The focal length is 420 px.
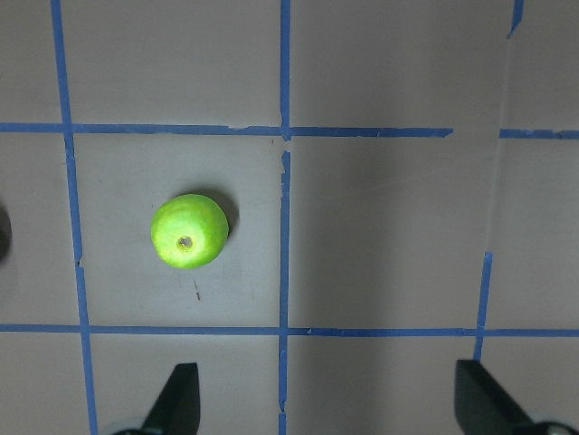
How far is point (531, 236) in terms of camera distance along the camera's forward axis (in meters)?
0.490

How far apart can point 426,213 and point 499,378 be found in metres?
0.239

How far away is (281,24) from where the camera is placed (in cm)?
43.2

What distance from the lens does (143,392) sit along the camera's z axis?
52.8 cm

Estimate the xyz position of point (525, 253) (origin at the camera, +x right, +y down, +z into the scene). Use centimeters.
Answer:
(26.7, 4.3, 49.5)

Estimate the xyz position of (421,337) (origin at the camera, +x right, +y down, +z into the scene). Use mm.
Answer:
(152, 148, 517)

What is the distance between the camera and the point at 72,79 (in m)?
0.442

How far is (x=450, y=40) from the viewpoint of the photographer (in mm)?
438

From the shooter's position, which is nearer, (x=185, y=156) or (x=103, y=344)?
(x=185, y=156)

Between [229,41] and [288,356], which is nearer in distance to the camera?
[229,41]

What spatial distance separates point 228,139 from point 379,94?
0.169 metres

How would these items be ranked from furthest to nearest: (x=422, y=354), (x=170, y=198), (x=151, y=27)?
(x=422, y=354), (x=170, y=198), (x=151, y=27)

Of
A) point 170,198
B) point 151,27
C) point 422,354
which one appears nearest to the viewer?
point 151,27

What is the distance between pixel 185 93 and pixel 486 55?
0.318 metres

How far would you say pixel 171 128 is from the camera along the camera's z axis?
45.6cm

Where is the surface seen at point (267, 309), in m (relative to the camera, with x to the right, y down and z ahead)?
(-0.036, 0.111, 0.506)

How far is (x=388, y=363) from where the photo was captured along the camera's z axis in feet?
1.722

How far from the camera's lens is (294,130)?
45.8cm

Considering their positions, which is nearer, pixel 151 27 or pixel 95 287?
pixel 151 27

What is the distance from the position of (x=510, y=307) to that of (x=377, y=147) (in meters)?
0.256

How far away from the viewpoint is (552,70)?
447 millimetres

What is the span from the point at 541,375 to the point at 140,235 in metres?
0.523

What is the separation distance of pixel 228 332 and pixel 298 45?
0.335 m
